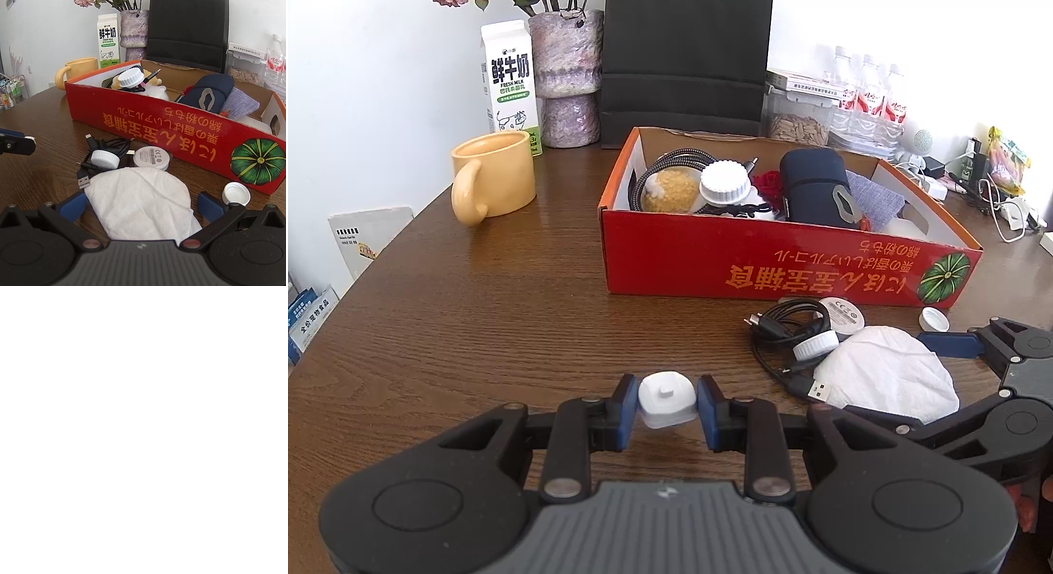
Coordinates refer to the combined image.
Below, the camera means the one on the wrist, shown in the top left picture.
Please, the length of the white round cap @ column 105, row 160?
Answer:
Tip to tip, the white round cap @ column 105, row 160 measures about 29 millimeters.
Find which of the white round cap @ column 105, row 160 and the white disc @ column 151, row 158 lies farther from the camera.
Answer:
Ranking the white round cap @ column 105, row 160 and the white disc @ column 151, row 158 by depth, the farther comes out as the white disc.
